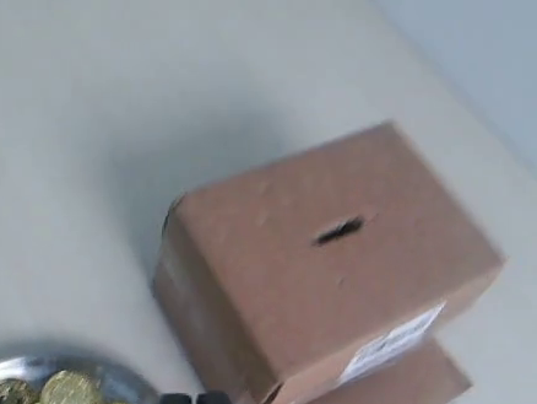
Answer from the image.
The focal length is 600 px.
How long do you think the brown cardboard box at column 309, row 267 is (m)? roughly 0.222m
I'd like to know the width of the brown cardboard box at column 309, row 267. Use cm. roughly 15.8cm
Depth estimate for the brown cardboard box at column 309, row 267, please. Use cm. roughly 38.4cm
